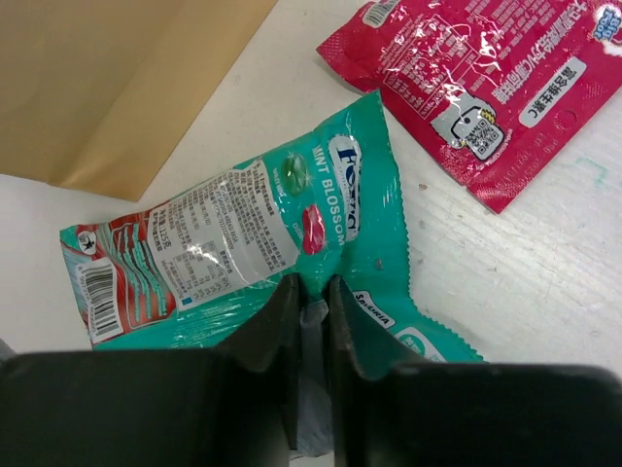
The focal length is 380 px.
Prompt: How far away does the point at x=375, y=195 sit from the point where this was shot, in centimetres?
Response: Approximately 14.6 centimetres

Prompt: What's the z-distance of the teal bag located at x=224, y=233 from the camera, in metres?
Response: Approximately 0.153 metres

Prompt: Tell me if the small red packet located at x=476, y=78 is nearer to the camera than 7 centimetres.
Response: No

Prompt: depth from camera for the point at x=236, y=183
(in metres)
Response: Approximately 0.155 metres

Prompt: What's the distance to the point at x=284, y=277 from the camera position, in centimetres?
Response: Approximately 14.0 centimetres

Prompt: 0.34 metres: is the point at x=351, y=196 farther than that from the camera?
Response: No

